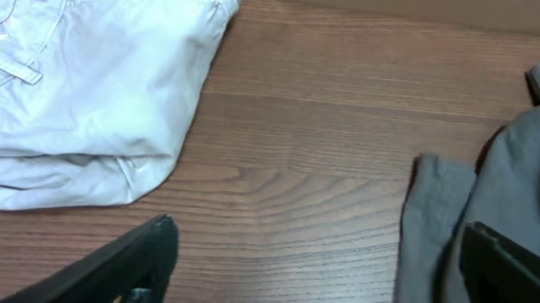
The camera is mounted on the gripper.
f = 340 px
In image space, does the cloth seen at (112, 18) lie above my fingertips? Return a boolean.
true
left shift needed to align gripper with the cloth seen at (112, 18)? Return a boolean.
true
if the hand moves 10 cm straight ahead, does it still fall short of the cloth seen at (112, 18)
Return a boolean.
true
